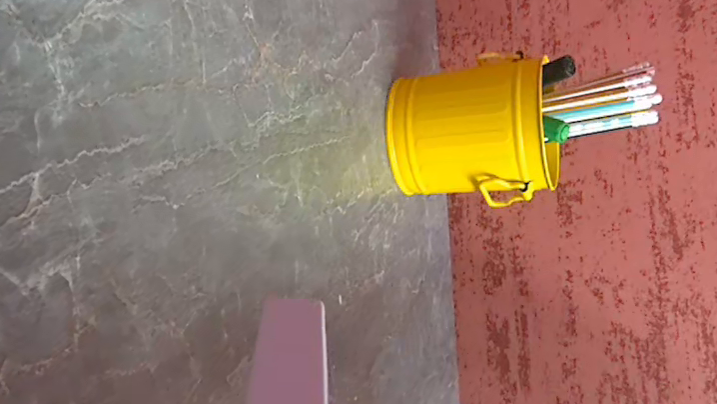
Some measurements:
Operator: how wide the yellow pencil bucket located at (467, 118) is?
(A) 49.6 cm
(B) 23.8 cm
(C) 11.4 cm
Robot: (C)
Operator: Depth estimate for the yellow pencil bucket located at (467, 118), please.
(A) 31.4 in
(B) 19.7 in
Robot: (B)
